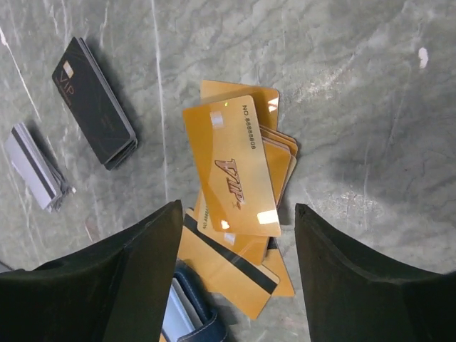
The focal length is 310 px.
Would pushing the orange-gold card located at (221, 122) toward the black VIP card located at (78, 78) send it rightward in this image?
No.
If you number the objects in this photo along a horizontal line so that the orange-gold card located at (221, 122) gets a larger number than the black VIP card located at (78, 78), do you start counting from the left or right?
Left.
